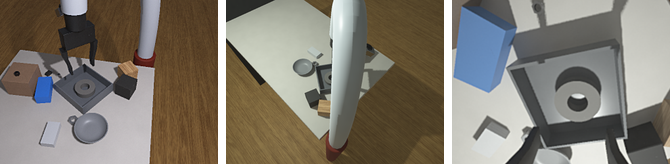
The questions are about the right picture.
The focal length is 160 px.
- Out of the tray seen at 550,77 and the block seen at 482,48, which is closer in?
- The block.
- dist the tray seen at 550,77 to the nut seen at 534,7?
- 3.5 in.
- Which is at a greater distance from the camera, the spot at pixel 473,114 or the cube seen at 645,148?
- The spot at pixel 473,114.
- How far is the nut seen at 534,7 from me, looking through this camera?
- 8.5 in.
